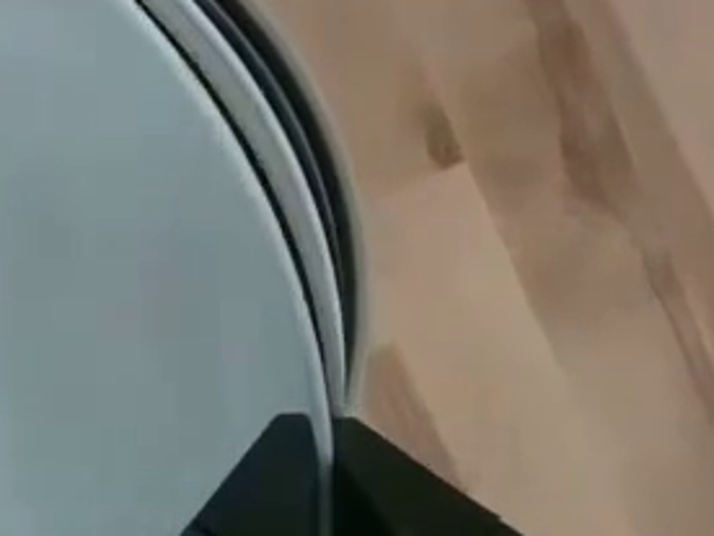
At what distance from the camera does the spot at (262, 524) appear? Approx. 7.2 cm.
depth of the spot at (510, 265) relative to the spot at (120, 462), how much more Approx. 14.3 cm.
checking depth order, the spot at (596, 371) or the spot at (329, 480) nearer the camera? The spot at (329, 480).
What's the camera depth reading for the spot at (645, 454)? Approx. 28.8 cm.
From the spot at (596, 371), how far is the spot at (262, 524)? Approx. 22.5 cm.
Calculate the distance from the spot at (510, 265) to the spot at (329, 480). Approx. 18.7 cm.
Could you work out the distance between the spot at (645, 454) and the spot at (479, 255)? Approx. 8.9 cm.
Give me the range from the camera to the spot at (479, 255). Approx. 27.0 cm.
